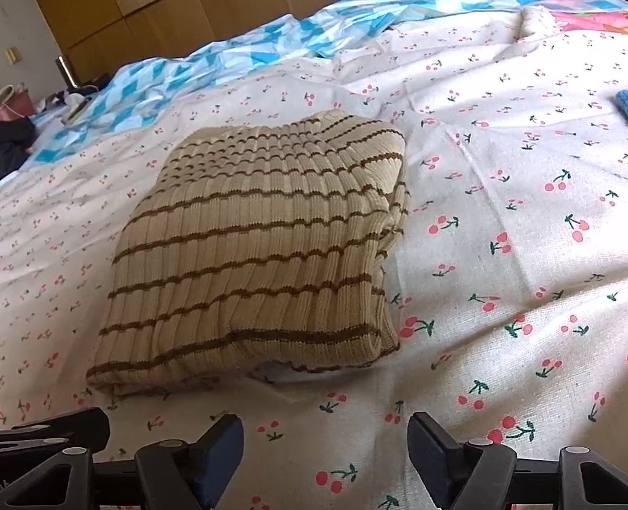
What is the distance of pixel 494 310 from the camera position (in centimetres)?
18.5

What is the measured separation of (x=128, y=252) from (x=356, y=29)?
0.633 metres

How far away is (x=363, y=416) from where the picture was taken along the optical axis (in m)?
0.186

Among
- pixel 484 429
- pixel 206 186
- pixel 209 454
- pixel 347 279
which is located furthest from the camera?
pixel 206 186

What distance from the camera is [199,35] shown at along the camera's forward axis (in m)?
2.103

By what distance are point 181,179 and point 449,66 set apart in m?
0.329

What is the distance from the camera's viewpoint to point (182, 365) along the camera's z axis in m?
0.204

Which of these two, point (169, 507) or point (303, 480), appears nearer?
point (169, 507)

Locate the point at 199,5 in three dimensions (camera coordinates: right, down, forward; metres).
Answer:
(-0.596, -1.329, 1.998)

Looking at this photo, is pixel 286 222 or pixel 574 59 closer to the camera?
pixel 286 222

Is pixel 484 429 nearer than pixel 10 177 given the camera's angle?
Yes

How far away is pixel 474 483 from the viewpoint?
68 mm

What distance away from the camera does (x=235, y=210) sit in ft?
0.840

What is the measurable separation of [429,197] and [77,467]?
9.92 inches

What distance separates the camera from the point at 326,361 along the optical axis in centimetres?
17.8

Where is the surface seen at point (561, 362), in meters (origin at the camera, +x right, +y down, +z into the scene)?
(0.105, 0.043, 0.162)

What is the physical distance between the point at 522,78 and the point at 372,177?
23.9 cm

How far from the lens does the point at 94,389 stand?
0.813 feet

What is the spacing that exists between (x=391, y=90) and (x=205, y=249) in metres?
0.314

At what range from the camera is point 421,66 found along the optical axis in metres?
0.467

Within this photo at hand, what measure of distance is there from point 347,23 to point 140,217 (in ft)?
2.209

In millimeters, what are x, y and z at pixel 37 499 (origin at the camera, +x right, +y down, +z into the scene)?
(-55, 45, 63)

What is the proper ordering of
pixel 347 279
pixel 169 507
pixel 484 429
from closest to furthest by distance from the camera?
pixel 169 507, pixel 484 429, pixel 347 279
